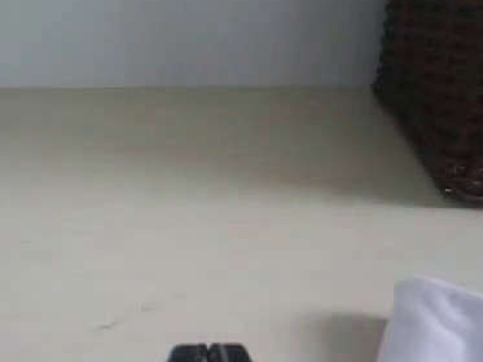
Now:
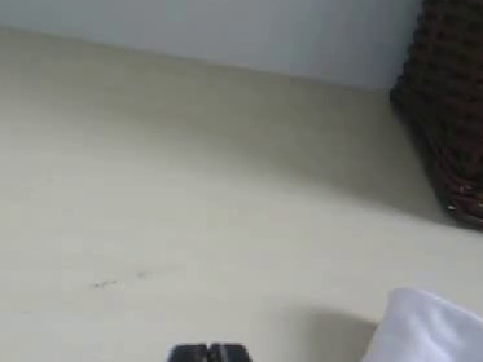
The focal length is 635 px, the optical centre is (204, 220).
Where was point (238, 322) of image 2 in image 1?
[249, 339]
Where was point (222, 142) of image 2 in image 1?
[211, 164]
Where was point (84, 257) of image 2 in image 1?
[89, 300]
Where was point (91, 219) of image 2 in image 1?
[91, 261]
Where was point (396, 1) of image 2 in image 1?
out of view
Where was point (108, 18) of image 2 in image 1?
[84, 64]
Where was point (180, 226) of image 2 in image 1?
[180, 254]
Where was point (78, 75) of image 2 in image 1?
[63, 123]
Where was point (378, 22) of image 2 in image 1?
[347, 21]
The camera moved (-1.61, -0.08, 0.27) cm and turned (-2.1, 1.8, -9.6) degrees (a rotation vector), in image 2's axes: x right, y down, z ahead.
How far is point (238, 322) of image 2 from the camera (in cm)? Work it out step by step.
Same point in image 1: (249, 339)
Lens distortion: small
Corrected for the turn = (249, 339) rotated by (2.1, -1.8, 9.6) degrees = (210, 319)
Shift in x = 210 − 238 = -28 px
Pixels from centre = 210 − 204 = 6 px
Depth = (focal length × move right − pixels from centre × move ahead) ÷ shift = (635 × (-1.61) − 6 × 0.27) ÷ (-28) = (-1022.35 − 1.62) ÷ (-28) = -1023.97 ÷ (-28) = 36.6 cm
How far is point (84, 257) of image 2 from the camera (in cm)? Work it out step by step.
Same point in image 1: (89, 300)
Lens distortion: small
Corrected for the turn = (89, 300) rotated by (2.1, -1.8, 9.6) degrees = (59, 255)
Shift in x = 59 − 84 = -25 px
Pixels from centre = 59 − 204 = -145 px
Depth = (focal length × move right − pixels from centre × move ahead) ÷ shift = (635 × (-1.61) − (-145) × 0.27) ÷ (-25) = (-1022.35 − (-39.15)) ÷ (-25) = -983.2 ÷ (-25) = 39.3 cm
